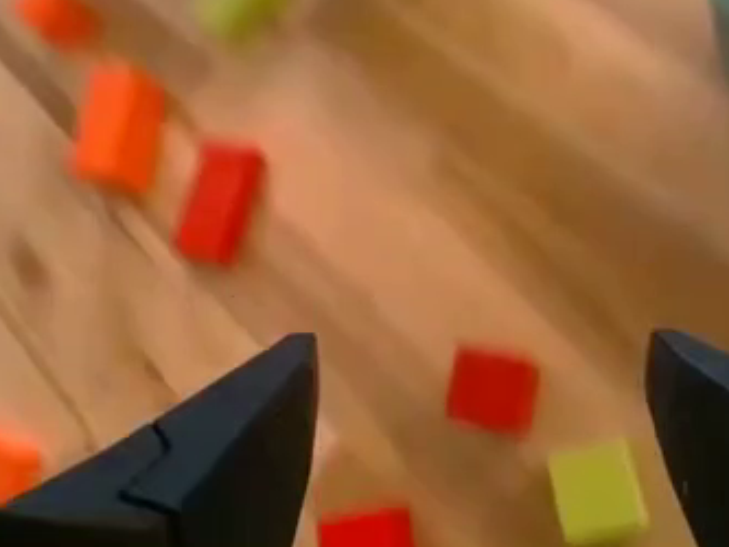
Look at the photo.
the yellow-green cube at <596, 491> camera depth = 24.6 centimetres.
more distant of the red cube at <491, 392> / the point at <191, 423> = The red cube at <491, 392>.
the point at <436, 462> or the point at <351, 36> farther away = The point at <351, 36>.
camera depth of the point at <139, 57> = 41.6 centimetres.
farther one between the point at <176, 163> and the point at <594, 243> = The point at <176, 163>.
depth at the point at <64, 121> = 42.5 centimetres.
estimated 3D distance, the point at <139, 57> to the point at <594, 243> = 28.1 centimetres.
